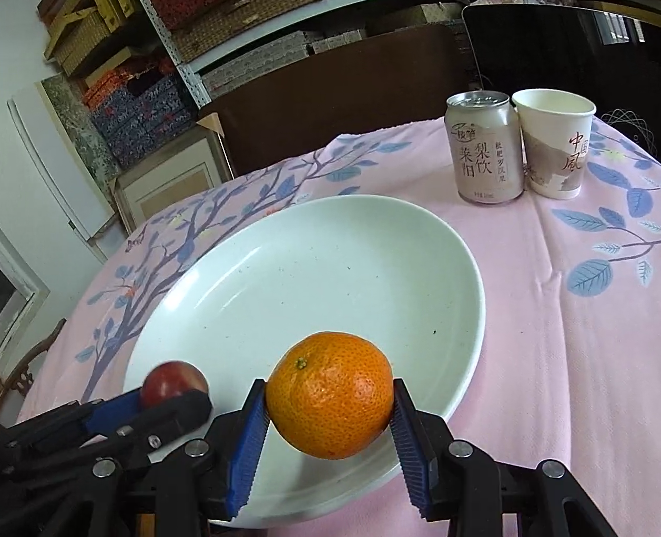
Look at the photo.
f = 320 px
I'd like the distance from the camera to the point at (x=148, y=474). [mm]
65 millimetres
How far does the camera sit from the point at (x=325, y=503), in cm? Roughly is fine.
10 centimetres
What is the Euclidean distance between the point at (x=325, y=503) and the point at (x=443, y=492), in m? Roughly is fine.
0.06 metres
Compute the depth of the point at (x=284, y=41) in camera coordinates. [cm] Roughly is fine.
89 centimetres
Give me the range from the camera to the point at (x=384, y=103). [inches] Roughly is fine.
36 inches
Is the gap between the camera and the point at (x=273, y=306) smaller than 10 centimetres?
no
